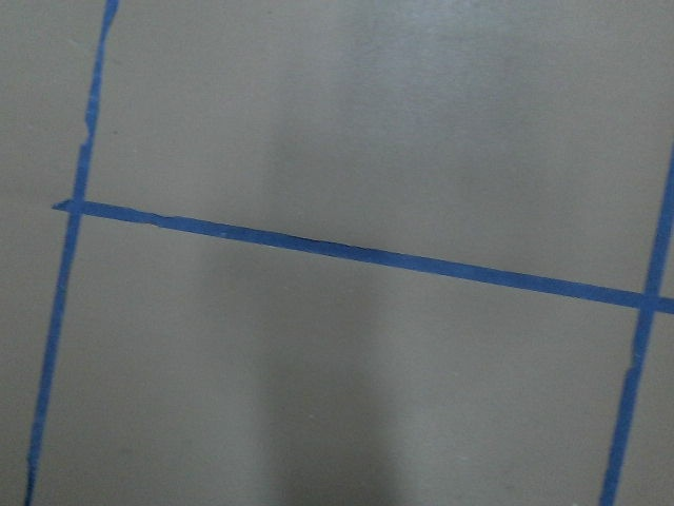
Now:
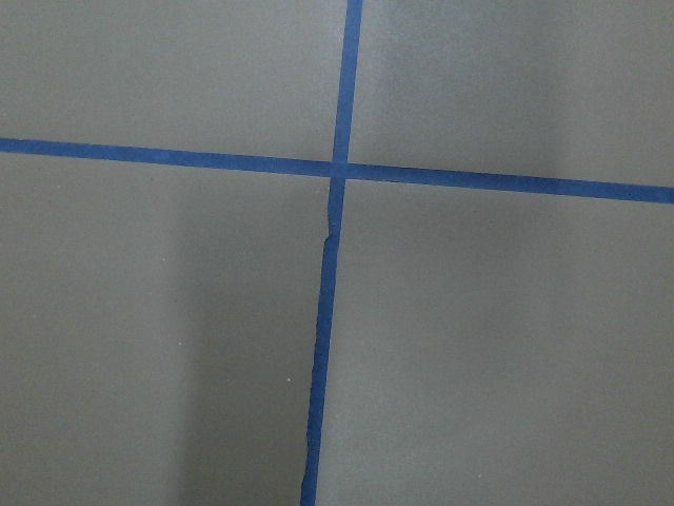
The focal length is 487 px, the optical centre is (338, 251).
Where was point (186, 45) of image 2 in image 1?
[496, 161]
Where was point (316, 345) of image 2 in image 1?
[607, 471]
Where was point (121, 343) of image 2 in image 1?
[402, 451]
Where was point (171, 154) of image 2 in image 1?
[470, 268]
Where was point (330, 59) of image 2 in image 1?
[646, 189]
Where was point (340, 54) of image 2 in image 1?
[658, 185]
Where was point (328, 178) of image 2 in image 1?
[634, 308]
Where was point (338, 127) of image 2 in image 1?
[650, 257]
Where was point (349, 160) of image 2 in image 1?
[660, 294]
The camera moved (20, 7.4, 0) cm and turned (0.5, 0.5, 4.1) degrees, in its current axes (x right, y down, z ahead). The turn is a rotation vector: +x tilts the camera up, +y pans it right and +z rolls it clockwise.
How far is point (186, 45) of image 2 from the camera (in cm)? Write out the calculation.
In image 1: (496, 161)
Lens distortion: small
Corrected for the turn = (496, 161) rotated by (-0.5, -0.5, -4.1) degrees = (484, 155)
Parallax in x = 484 - 186 = 298 px
Pixels from centre = 484 - 338 = 146 px
Depth = (focal length * move right - pixels from centre * move ahead) / parallax = (487 * 20 - 146 * 0) / 298 = (9740 - 0) / 298 = 9740 / 298 = 32.7 cm
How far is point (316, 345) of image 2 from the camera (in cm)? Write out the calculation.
In image 1: (607, 471)
Lens distortion: small
Corrected for the turn = (607, 471) rotated by (-0.5, -0.5, -4.1) degrees = (618, 455)
Parallax in x = 618 - 316 = 302 px
Pixels from centre = 618 - 338 = 280 px
Depth = (focal length * move right - pixels from centre * move ahead) / parallax = (487 * 20 - 280 * 0) / 302 = (9740 - 0) / 302 = 9740 / 302 = 32.3 cm
